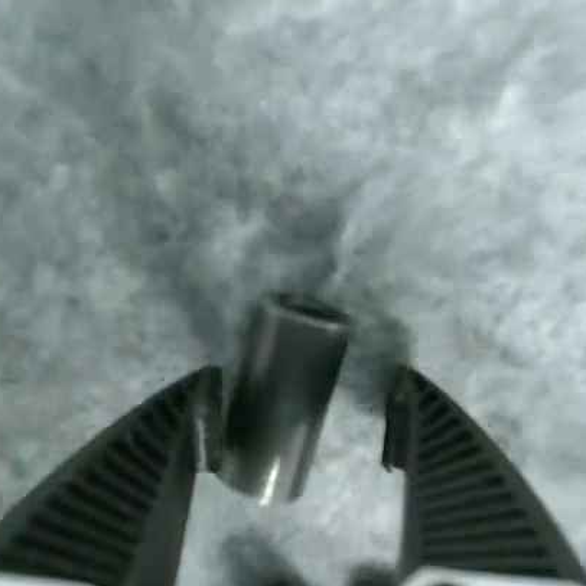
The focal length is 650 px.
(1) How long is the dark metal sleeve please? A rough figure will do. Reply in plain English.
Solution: It measures roughly 39 mm.
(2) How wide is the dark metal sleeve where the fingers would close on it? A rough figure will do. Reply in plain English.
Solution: 18 mm, roughly.
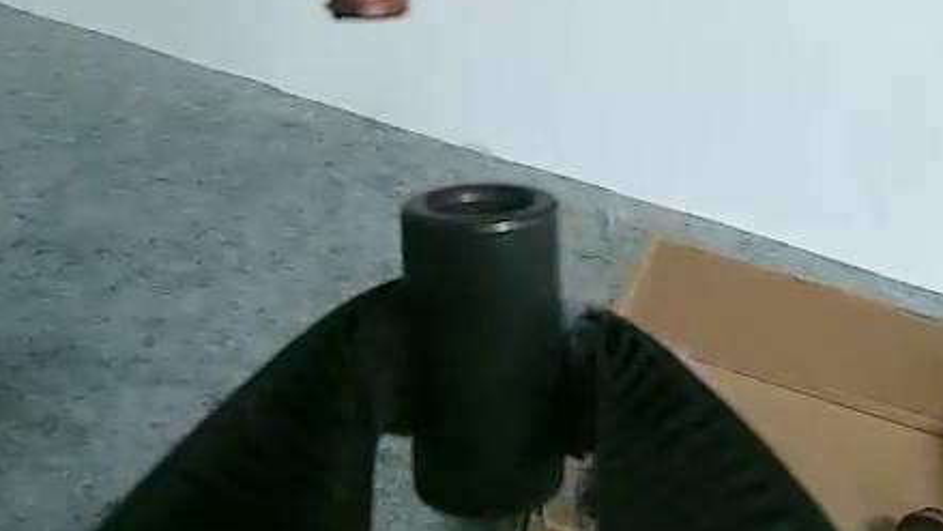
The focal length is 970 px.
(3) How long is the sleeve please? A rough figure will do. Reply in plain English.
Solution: It measures roughly 41 mm.
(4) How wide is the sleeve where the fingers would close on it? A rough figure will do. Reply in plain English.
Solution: 20 mm, roughly.
